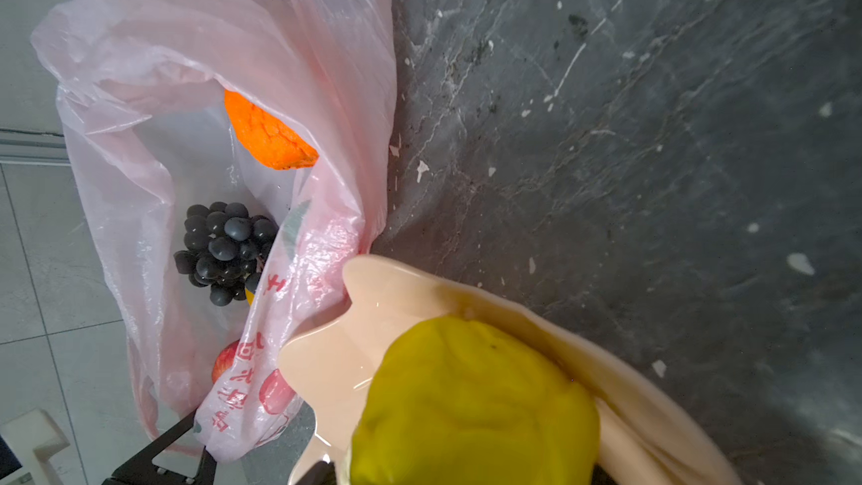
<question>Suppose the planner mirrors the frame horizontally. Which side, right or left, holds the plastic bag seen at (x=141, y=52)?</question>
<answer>right</answer>
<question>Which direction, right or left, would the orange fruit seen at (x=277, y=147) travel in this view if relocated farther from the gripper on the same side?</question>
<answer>left</answer>
